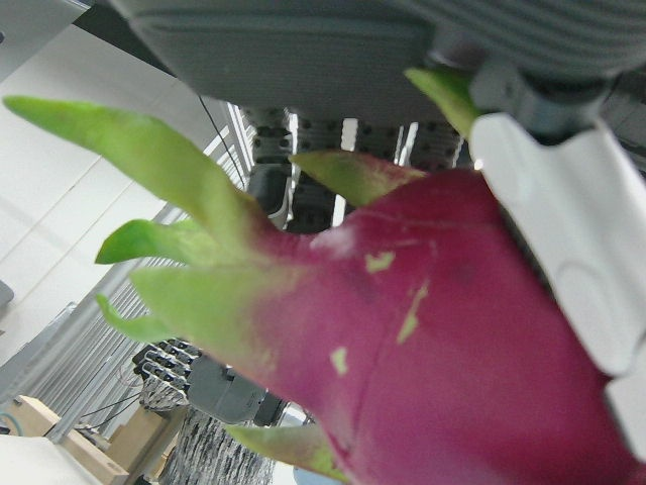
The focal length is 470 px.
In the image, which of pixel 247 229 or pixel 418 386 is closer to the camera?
pixel 418 386

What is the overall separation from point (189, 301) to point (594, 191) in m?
0.076

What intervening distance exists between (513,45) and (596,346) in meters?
0.042

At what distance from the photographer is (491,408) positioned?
6.9 cm

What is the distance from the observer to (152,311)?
10.4 cm

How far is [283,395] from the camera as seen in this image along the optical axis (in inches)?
3.55

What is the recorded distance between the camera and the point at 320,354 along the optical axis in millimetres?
83

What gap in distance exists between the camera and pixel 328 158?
0.350 ft

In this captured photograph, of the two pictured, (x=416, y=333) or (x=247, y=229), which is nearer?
(x=416, y=333)

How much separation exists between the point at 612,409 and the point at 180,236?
3.63 inches

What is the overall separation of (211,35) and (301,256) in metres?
0.041

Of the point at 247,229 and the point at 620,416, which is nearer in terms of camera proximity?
the point at 620,416

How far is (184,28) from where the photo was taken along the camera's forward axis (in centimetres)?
7.3

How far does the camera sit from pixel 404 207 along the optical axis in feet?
0.272

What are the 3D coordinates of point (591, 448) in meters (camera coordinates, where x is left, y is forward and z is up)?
(-0.039, 0.067, -0.030)

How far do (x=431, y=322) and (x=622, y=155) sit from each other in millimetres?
35

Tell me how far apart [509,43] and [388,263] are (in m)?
0.037

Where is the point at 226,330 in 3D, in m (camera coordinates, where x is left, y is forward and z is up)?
(0.020, 0.094, -0.018)

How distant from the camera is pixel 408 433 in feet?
0.242

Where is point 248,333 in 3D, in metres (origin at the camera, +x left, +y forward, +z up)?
(0.015, 0.091, -0.018)

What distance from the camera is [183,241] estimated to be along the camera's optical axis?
11.1 centimetres
